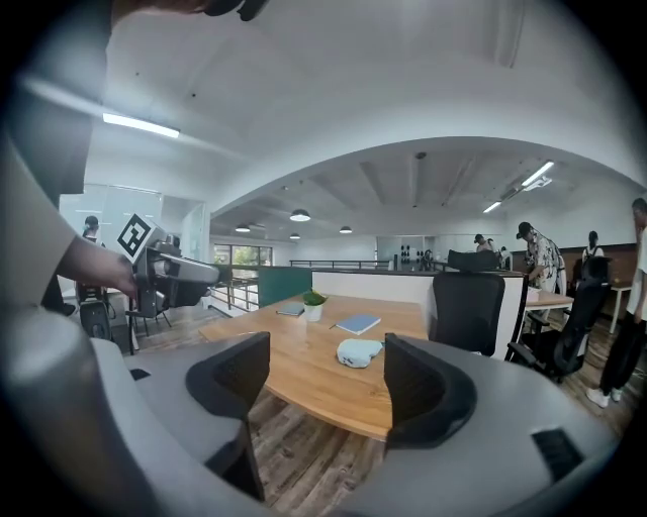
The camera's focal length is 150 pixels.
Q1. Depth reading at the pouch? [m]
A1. Around 0.45m.

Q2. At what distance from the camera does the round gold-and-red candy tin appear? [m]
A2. I don't see a round gold-and-red candy tin.

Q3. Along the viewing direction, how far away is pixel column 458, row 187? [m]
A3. Maybe 3.50m.

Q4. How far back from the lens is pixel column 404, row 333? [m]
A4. 0.61m from the camera.

